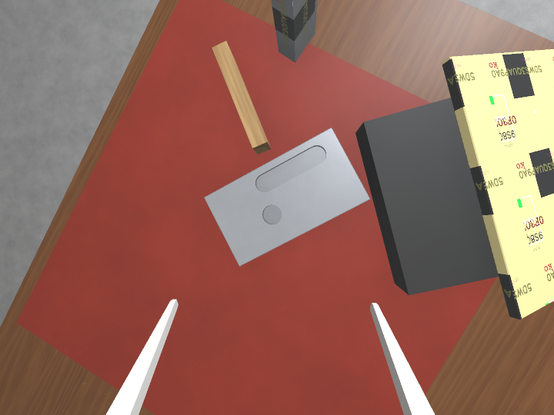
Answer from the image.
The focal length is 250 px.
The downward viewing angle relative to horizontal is 84 deg.
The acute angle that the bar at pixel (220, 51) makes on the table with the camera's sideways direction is 68 deg.
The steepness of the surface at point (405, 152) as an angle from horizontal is 0 deg.
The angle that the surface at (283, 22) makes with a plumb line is 0 deg.
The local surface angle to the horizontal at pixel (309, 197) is 0 deg.
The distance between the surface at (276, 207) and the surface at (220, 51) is 12 centimeters.
